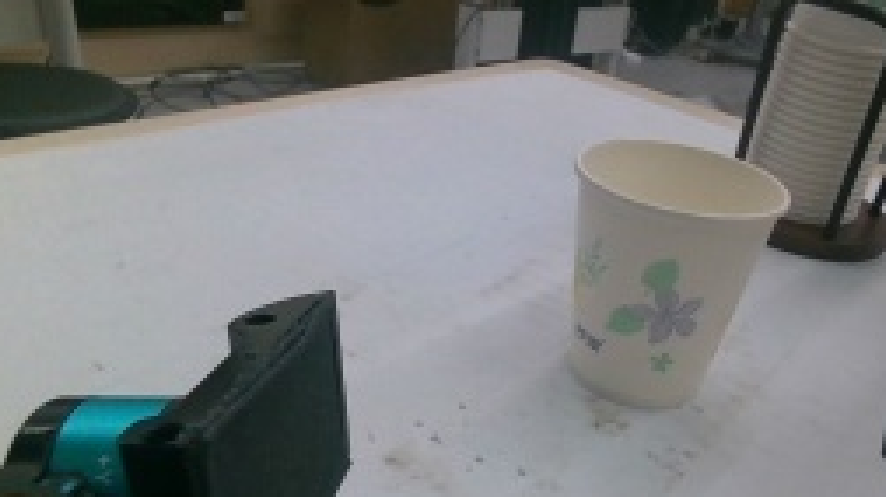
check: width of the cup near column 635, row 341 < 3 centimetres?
no
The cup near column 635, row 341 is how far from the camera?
26 centimetres
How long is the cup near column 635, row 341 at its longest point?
10 centimetres
